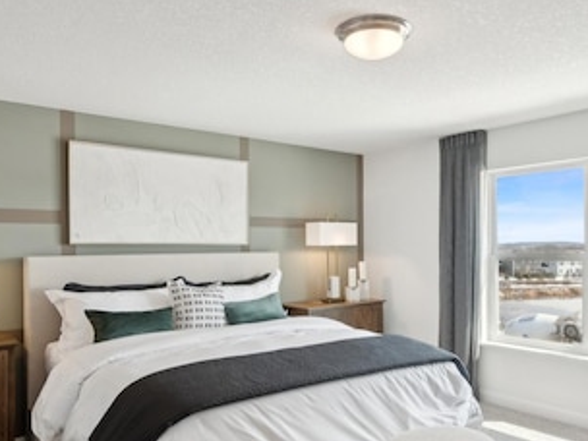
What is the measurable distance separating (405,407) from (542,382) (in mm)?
2153

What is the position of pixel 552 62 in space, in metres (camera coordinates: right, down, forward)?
(1.45, -0.87, 3.06)

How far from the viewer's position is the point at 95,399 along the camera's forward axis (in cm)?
259

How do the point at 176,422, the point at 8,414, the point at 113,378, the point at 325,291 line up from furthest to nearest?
the point at 325,291 > the point at 8,414 > the point at 113,378 > the point at 176,422

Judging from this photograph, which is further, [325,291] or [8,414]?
[325,291]

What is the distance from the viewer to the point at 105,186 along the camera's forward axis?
4.17 m

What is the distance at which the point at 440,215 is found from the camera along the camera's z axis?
16.5 ft

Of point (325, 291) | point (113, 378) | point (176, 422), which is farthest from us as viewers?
point (325, 291)

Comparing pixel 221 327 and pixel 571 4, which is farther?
pixel 221 327

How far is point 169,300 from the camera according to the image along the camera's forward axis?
154 inches

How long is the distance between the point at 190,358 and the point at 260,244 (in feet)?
7.67

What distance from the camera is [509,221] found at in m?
4.73

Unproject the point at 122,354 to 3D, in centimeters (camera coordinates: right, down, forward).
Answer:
(-94, 76, 295)

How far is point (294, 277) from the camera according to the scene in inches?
209

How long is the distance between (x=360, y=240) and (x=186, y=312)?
2.67 metres

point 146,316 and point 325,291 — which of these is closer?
point 146,316

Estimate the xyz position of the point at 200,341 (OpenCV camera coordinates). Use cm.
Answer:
(-56, 75, 323)

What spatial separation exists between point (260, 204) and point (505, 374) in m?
2.69

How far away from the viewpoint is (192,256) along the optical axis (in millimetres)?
4501

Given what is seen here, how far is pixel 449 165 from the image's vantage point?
4.94 metres

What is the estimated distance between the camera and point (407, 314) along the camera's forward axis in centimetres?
535

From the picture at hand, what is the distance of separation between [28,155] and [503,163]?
12.3 feet

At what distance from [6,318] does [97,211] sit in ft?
3.20
